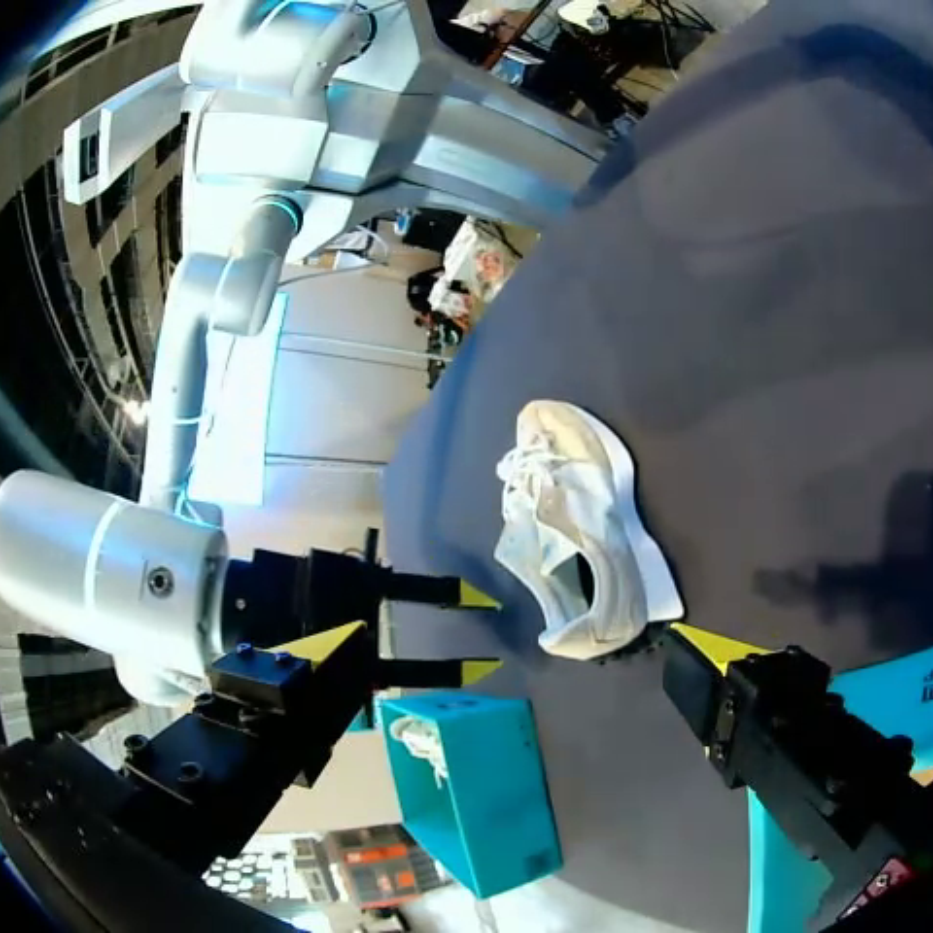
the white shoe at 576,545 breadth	13.7cm
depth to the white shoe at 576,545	32.3cm
